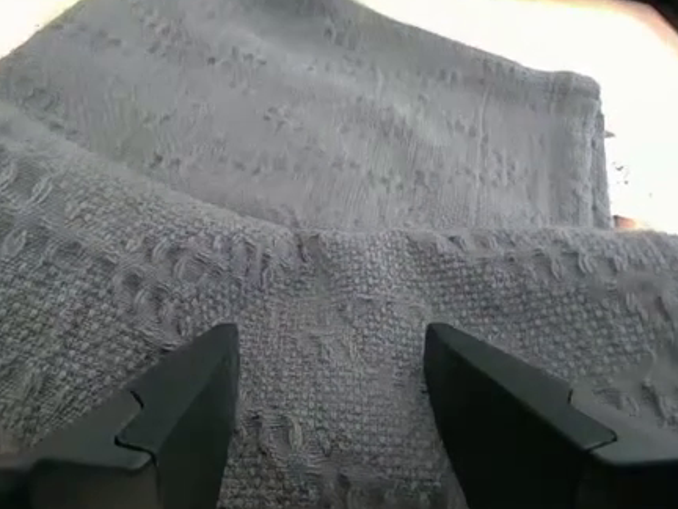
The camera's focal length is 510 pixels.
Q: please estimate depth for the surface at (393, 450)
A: ~10.1 centimeters.
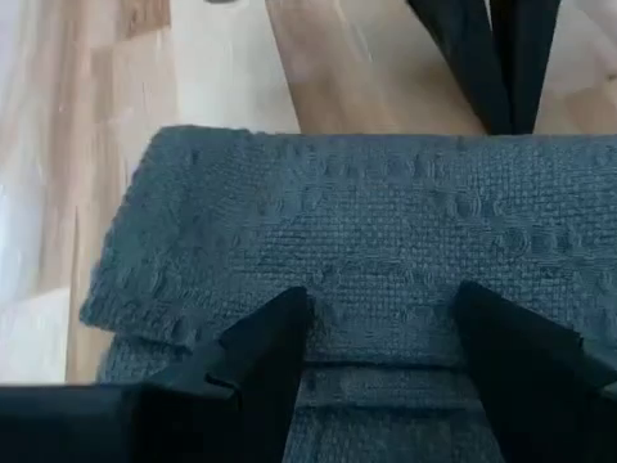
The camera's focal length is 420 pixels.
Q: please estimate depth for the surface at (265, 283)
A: ~11.2 centimeters.
